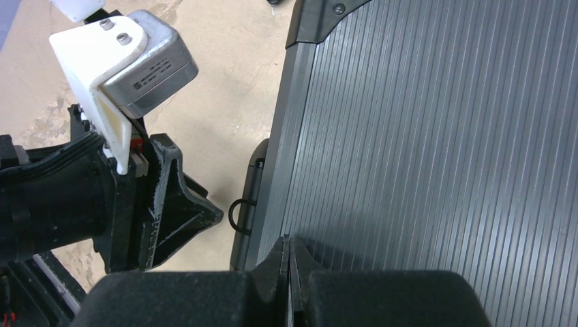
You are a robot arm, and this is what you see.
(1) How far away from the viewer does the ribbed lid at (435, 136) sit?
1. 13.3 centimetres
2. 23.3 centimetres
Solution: 1
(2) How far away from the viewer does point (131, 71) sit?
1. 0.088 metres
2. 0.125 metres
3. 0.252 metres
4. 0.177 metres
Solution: 2
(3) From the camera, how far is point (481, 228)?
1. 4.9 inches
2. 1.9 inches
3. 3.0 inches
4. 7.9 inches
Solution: 1
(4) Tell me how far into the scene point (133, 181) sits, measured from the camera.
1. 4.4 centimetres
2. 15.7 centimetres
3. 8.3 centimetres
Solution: 2
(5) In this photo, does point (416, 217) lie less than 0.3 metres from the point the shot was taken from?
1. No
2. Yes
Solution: 2
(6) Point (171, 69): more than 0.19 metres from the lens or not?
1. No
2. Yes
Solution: 1
